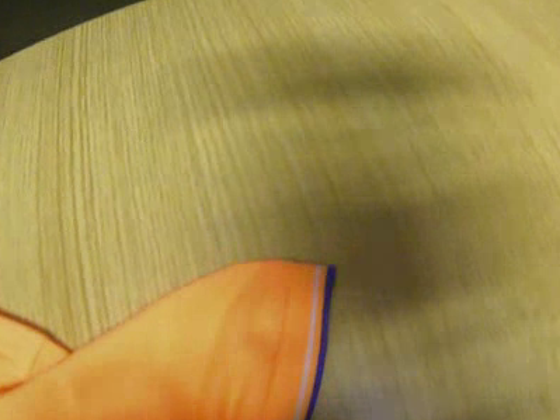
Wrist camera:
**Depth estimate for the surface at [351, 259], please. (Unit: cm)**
17

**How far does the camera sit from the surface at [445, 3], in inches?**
9

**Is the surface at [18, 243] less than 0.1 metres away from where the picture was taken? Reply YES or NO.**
NO

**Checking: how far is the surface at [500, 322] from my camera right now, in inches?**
6

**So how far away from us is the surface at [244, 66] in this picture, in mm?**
225

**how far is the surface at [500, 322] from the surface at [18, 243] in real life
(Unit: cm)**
21

